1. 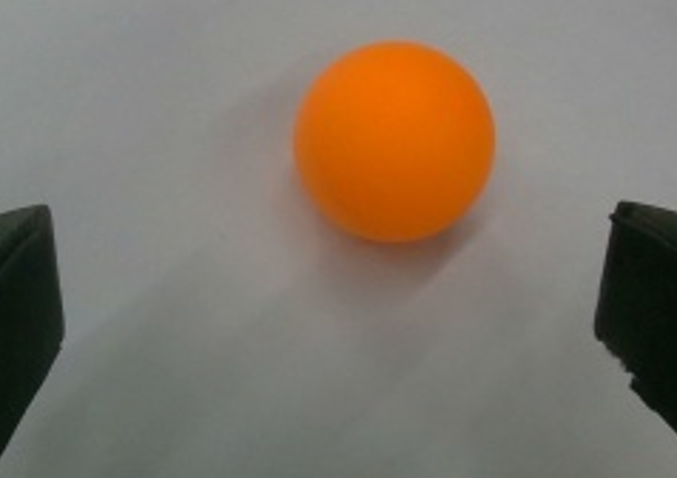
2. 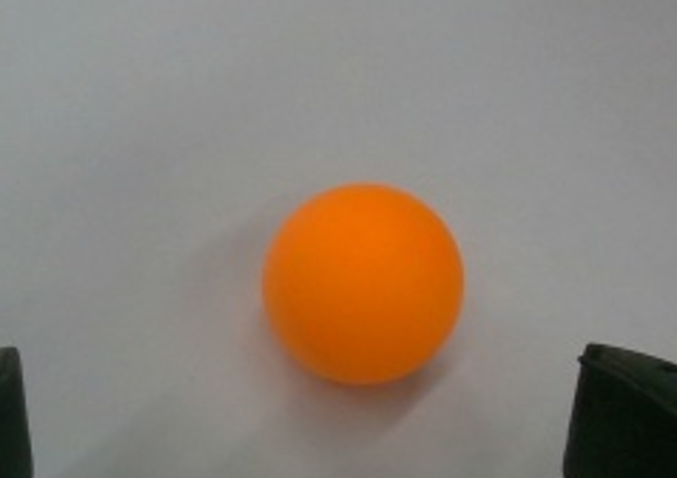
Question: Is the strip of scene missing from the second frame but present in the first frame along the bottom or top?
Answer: bottom

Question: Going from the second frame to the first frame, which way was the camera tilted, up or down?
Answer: down

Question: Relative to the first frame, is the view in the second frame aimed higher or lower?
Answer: higher

